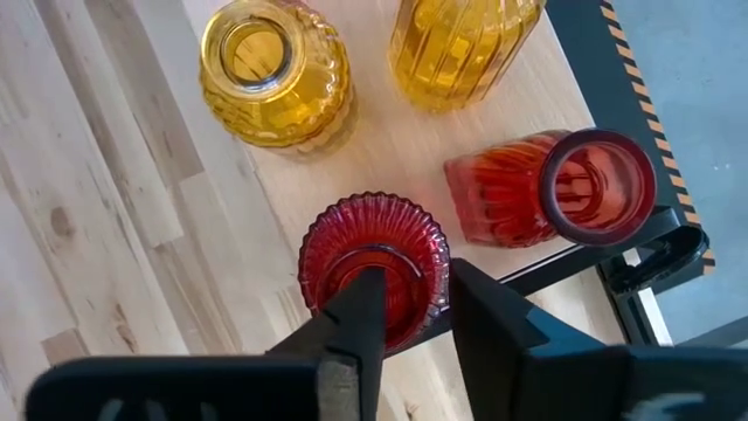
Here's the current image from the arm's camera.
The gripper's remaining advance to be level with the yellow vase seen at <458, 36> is 65 millimeters.
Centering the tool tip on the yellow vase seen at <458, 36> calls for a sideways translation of 19 millimeters right.
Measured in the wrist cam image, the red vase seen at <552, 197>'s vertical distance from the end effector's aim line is 18 millimeters up.
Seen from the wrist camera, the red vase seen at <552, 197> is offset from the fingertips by 43 millimeters right.
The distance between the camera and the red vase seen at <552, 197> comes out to 119 millimeters.
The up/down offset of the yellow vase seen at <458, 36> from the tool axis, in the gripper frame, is 68 millimeters up.
